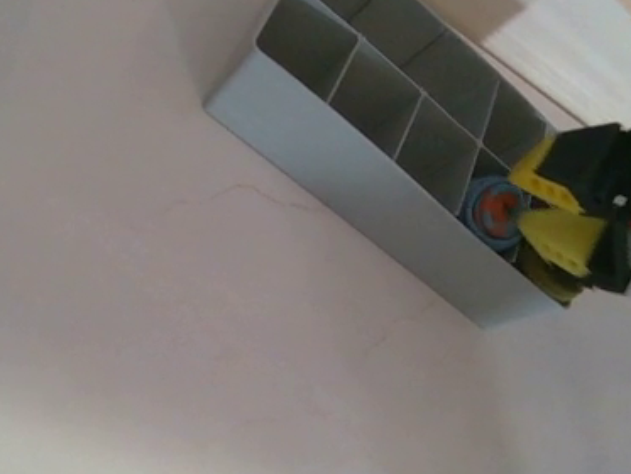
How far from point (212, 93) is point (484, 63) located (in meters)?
0.22

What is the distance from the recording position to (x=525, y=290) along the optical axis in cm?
50.3

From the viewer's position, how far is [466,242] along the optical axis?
48.7cm

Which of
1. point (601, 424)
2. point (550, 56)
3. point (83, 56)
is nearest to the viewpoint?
point (83, 56)

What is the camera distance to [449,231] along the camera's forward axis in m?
0.48

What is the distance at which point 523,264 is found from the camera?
50.5cm

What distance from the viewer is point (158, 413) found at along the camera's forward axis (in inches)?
15.20

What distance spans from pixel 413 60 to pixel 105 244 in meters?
0.29

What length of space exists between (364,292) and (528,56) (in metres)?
0.36

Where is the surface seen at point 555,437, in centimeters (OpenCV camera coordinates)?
(20.8, 17.5, 58.4)

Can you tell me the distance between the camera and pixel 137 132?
1.461 ft

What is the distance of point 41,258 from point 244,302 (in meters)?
0.14

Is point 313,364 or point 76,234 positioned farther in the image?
point 313,364

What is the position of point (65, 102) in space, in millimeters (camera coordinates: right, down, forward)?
(-161, -86, 421)

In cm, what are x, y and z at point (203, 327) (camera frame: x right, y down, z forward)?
(-7.3, 5.9, 42.5)

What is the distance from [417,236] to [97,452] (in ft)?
0.89

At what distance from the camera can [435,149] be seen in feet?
1.72

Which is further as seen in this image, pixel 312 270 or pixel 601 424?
pixel 601 424

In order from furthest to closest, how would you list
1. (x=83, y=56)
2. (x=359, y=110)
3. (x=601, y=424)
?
(x=601, y=424) > (x=359, y=110) > (x=83, y=56)

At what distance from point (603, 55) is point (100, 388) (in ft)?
1.96

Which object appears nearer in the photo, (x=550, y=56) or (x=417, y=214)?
(x=417, y=214)

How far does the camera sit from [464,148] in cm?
51.7

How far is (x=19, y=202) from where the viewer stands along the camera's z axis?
1.254 feet
